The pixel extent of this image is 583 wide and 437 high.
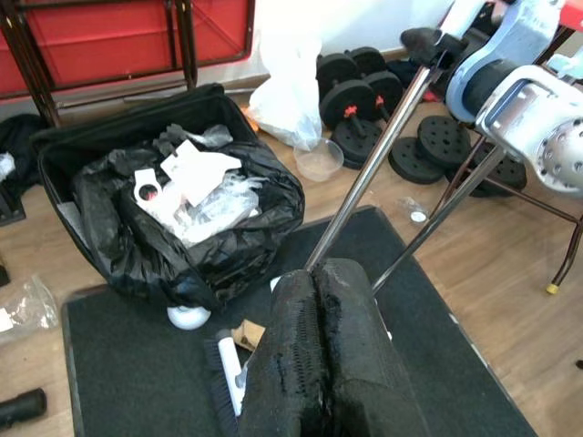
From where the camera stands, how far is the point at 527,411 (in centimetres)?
91.8

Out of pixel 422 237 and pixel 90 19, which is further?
pixel 90 19

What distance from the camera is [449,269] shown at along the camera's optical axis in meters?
1.13

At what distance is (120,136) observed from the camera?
862 millimetres

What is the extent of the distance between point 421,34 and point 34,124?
108.8 cm

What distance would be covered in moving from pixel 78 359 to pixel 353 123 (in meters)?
1.06

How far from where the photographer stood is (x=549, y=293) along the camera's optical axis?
1131 millimetres

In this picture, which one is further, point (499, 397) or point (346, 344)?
point (499, 397)

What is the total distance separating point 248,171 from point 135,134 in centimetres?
28.5

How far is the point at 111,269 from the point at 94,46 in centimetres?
62.6

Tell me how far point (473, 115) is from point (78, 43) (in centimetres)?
99.8

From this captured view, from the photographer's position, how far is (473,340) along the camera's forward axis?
3.296 feet

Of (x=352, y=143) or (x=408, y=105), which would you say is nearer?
(x=408, y=105)

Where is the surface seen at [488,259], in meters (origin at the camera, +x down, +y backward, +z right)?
(0.134, -1.173, 0.606)

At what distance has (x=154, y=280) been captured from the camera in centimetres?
72.4

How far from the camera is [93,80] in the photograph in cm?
100.7

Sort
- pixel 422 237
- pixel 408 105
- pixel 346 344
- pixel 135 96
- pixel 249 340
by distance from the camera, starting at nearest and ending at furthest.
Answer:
pixel 346 344, pixel 408 105, pixel 422 237, pixel 249 340, pixel 135 96

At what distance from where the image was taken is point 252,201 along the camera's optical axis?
91.7 centimetres

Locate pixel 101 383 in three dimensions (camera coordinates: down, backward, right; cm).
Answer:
(35.8, -78.0, -42.4)

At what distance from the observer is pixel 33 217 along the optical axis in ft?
3.22

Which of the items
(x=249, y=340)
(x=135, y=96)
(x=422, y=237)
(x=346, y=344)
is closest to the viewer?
(x=346, y=344)

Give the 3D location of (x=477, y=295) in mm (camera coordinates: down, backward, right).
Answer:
(233, -1090, 531)

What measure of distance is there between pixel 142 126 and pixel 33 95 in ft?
0.97
